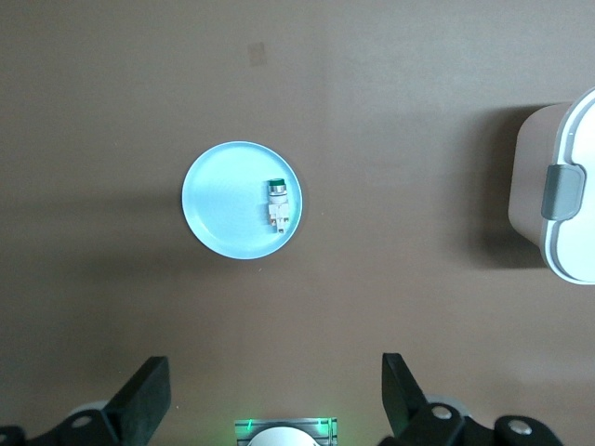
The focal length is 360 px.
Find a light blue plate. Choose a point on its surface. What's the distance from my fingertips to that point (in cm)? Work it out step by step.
Where the fingertips would meet: at (278, 363), depth: about 16.4 cm
Light blue plate: at (226, 183), depth: about 55.9 cm
Ahead = object depth - fingertip depth = 55.9 - 16.4 = 39.5 cm
Right of the fingertips: about -10.5 cm
Down from the fingertips: about -12.9 cm
Straight-line distance = sqrt(ahead^2 + right^2 + down^2) = sqrt(39.5^2 + (-10.5)^2 + (-12.9)^2) = 42.9 cm
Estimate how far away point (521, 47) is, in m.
0.504
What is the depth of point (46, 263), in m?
0.602
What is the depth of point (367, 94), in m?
0.524
